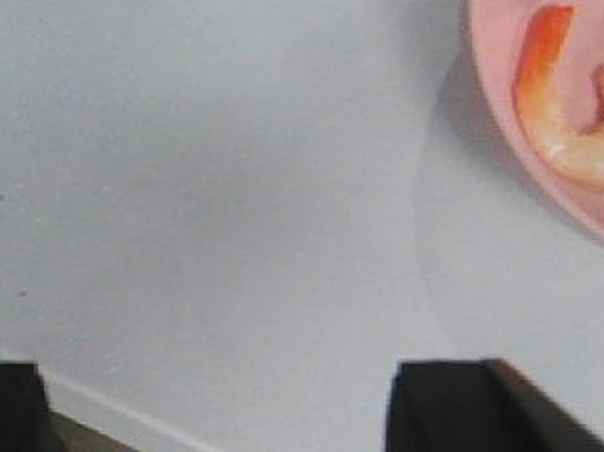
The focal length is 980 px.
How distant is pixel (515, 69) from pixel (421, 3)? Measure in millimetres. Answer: around 42 millimetres
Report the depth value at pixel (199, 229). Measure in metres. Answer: around 0.290 metres
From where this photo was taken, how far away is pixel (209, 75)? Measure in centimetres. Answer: around 29.7 centimetres
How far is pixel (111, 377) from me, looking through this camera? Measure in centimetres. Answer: around 28.1 centimetres
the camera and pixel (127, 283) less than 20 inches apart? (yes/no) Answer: yes
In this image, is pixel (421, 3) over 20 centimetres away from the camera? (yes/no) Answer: yes
